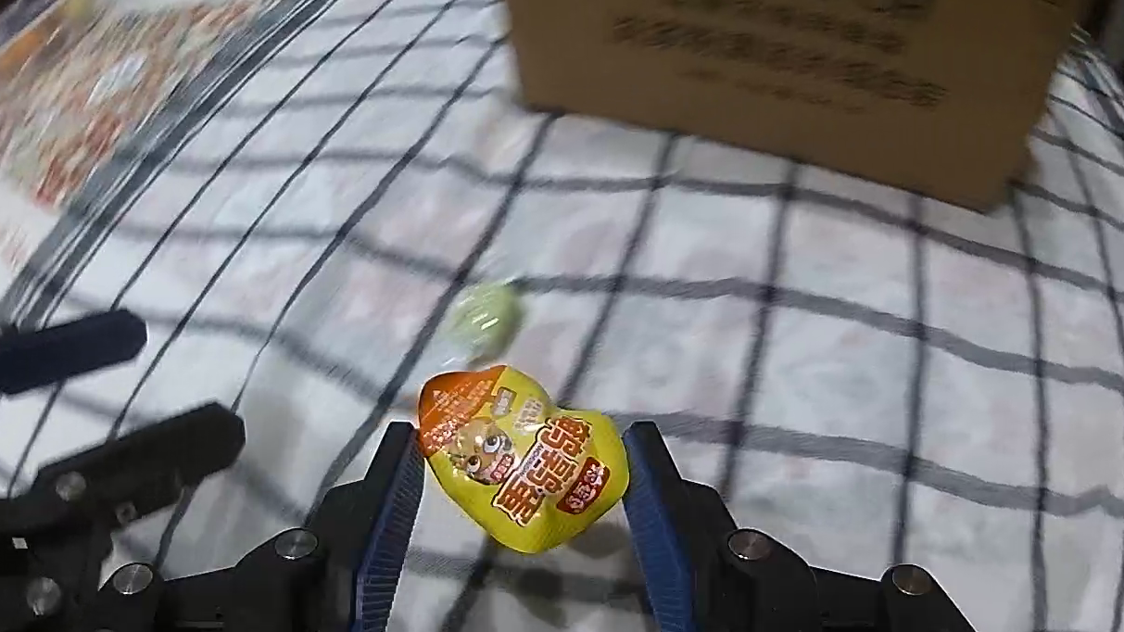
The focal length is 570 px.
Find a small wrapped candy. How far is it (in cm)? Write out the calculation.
Position in the image: (486, 317)
Edges: (458, 358), (511, 282)
Span in the image = sqrt((511 - 458)**2 + (358 - 282)**2) = 93 px
True span ~ 3.2 cm
Depth = focal length * true span / span in the image = 570 * 3.2 / 93 = 19.6 cm
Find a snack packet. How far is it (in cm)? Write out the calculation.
Position in the image: (523, 470)
Edges: (418, 409), (609, 510)
Span in the image = sqrt((609 - 418)**2 + (510 - 409)**2) = 216 px
True span ~ 4.5 cm
Depth = focal length * true span / span in the image = 570 * 4.5 / 216 = 11.9 cm
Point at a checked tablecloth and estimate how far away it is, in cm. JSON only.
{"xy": [838, 386], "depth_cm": 16.5}
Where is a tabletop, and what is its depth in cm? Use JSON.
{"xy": [930, 386], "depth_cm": 15.7}
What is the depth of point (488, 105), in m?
0.276
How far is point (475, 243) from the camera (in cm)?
22.5
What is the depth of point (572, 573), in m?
0.147
